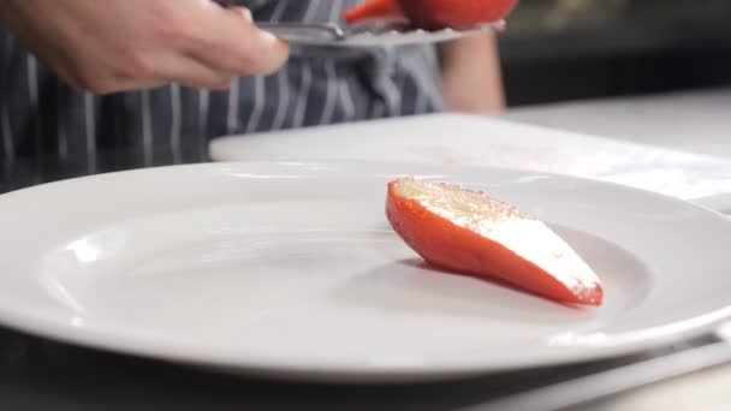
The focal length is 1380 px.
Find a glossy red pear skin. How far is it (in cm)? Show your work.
Pixel: (477, 250)
Edges: (386, 209), (600, 303)
Span in the image = √((600 - 386)² + (303 - 209)²) = 234 px
Real span ≈ 9.0 cm
Depth = focal length × real span / span in the image = 1380 × 9.0 / 234 = 53.1 cm
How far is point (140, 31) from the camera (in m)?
0.779
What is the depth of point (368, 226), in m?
0.590
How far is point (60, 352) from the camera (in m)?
0.487
